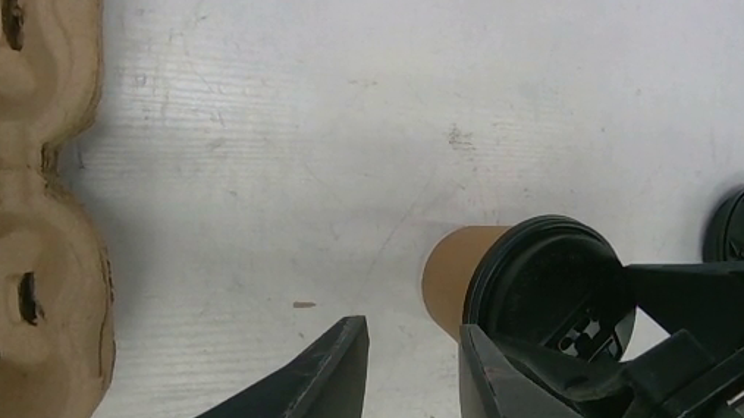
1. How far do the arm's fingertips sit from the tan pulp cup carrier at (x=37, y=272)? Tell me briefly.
Right now, the tan pulp cup carrier at (x=37, y=272) is 16.9 centimetres from the gripper tips.
